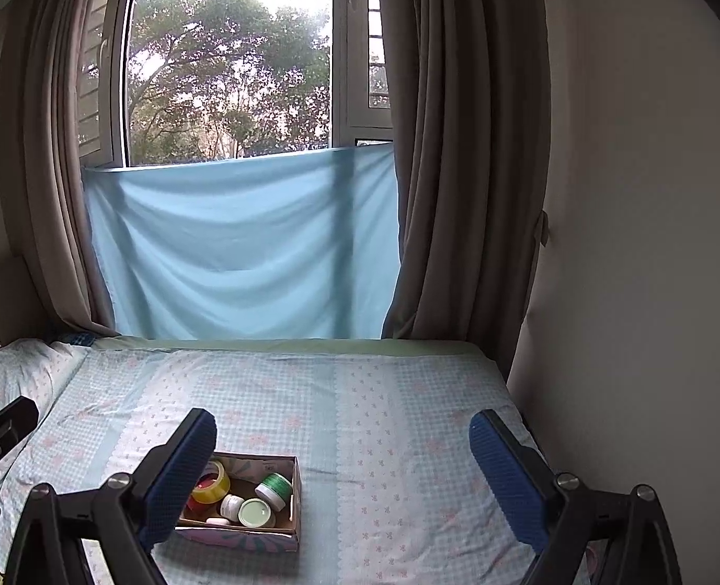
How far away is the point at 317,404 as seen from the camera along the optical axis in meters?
0.815

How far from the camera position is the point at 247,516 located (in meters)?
0.479

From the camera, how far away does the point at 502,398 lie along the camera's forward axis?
0.846 metres

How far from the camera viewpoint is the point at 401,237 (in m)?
1.004

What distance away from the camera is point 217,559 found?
40.6cm

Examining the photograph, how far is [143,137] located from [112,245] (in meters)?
0.485

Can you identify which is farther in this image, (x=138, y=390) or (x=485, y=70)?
(x=138, y=390)

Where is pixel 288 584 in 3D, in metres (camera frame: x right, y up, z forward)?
(-0.121, -0.520, 0.386)

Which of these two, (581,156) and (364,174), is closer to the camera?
(581,156)

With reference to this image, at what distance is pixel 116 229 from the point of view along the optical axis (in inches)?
41.03

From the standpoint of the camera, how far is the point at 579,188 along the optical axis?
0.722m

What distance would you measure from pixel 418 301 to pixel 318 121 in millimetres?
713

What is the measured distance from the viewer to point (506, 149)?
82.5 centimetres

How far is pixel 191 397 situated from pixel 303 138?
3.026ft

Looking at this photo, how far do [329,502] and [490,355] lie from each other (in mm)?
808

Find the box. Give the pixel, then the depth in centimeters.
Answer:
(295, 495), 49.3 centimeters

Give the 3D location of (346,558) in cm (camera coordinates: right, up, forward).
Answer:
(-1.7, -49.4, 44.9)

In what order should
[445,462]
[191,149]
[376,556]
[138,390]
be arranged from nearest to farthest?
1. [376,556]
2. [445,462]
3. [138,390]
4. [191,149]
